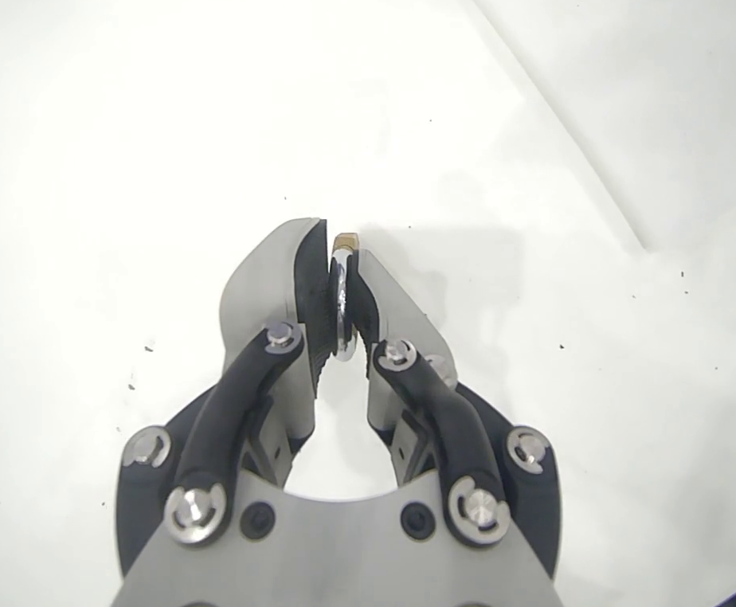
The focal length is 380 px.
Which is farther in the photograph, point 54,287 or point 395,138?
point 54,287

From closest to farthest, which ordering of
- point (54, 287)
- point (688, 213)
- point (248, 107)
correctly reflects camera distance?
point (688, 213)
point (248, 107)
point (54, 287)

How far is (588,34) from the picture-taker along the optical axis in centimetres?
14.9

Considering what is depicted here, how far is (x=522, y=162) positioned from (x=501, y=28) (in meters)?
0.060

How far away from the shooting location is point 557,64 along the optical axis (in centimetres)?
15.2

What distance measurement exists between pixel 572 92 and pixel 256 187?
14.7 cm

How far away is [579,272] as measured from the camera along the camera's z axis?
0.164 m

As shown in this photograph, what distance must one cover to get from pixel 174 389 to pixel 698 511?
0.834 feet

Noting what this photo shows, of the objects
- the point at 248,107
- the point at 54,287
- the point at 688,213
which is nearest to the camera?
the point at 688,213

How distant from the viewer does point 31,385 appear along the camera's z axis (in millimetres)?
214

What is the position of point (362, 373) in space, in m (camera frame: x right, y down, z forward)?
(-0.003, 0.033, 0.183)

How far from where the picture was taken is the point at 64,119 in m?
0.192

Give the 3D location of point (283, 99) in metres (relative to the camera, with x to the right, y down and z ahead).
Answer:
(-0.041, -0.099, 0.172)

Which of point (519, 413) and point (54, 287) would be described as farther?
point (54, 287)

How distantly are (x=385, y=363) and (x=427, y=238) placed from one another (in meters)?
0.097

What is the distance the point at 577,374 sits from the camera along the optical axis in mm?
171

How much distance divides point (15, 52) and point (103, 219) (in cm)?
12.7

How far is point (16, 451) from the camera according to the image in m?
0.220

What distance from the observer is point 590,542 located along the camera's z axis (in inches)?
7.12

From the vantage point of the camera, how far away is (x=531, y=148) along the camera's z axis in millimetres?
159

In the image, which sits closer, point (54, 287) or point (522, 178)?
point (522, 178)

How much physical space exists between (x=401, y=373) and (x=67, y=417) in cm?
22.8

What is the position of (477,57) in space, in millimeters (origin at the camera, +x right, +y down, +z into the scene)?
(49, -107, 157)
